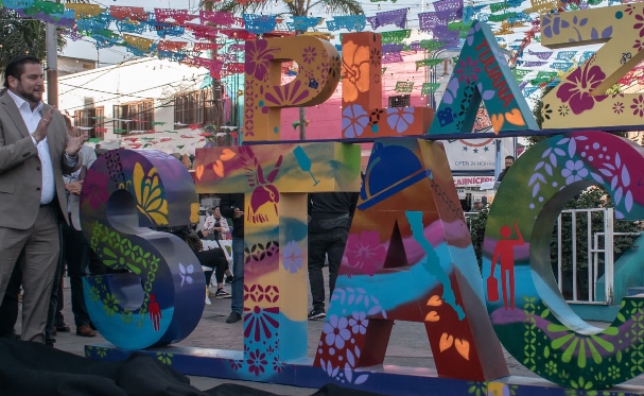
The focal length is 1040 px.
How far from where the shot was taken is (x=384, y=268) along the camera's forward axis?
5888 mm

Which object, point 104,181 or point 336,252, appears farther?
point 336,252

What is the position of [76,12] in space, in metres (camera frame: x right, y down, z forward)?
(-2.76, -2.11, 12.02)

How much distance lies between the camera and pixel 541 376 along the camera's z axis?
5.30 meters

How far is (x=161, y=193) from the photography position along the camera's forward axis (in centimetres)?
662

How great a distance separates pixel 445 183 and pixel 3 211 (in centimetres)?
265

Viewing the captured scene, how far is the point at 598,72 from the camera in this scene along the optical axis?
16.9 feet

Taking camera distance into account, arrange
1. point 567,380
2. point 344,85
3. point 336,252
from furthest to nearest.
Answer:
point 336,252, point 344,85, point 567,380

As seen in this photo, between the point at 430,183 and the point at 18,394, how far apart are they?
8.26 feet

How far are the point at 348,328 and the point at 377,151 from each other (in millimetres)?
1017

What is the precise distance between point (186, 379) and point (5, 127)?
1875 millimetres

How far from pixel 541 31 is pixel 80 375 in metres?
3.15

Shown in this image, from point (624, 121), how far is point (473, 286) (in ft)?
4.00

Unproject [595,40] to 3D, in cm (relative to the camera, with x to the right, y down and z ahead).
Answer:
(142, -81, 525)

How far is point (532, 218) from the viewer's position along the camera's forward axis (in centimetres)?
532

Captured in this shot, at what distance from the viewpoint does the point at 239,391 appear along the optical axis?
5784mm

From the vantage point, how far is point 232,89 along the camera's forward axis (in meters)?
30.0

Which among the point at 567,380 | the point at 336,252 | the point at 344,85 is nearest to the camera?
the point at 567,380

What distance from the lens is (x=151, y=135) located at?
25.6 metres

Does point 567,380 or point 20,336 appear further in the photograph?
point 20,336

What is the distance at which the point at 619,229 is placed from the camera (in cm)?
1142

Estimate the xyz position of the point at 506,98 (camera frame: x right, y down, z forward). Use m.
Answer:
(0.99, -0.54, 5.50)
